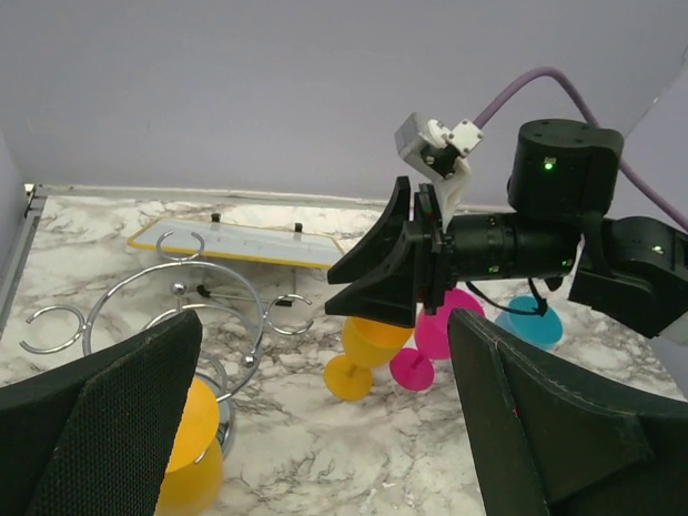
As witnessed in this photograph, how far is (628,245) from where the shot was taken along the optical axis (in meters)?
0.31

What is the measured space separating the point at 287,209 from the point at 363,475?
50.3cm

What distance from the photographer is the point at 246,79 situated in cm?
69.7

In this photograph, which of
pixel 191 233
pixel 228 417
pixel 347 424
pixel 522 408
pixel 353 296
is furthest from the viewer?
pixel 191 233

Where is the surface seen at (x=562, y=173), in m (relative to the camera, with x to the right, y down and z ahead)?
(0.152, -0.059, 0.302)

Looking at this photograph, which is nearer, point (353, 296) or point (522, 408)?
point (522, 408)

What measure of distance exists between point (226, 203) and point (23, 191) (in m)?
0.34

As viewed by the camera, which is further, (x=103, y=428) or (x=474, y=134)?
(x=474, y=134)

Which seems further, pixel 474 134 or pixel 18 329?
pixel 18 329

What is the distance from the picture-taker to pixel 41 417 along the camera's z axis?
69 mm

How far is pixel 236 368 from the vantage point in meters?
0.62

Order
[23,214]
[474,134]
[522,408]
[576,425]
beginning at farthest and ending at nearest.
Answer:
[23,214] > [474,134] > [522,408] > [576,425]

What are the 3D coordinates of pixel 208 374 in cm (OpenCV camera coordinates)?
(-18.9, 16.2, 60.0)

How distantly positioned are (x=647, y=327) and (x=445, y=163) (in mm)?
193

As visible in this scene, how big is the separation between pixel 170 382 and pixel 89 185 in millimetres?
799

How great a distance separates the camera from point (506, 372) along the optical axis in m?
0.10

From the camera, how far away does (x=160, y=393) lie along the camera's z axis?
0.373 feet

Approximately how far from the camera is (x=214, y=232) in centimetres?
68.5

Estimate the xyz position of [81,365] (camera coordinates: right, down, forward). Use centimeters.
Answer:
(-5.7, 2.3, 9.3)

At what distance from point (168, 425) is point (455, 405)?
2.013 ft

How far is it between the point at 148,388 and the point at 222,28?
0.65 meters

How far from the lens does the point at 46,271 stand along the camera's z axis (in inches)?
25.32

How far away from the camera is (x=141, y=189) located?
803 millimetres
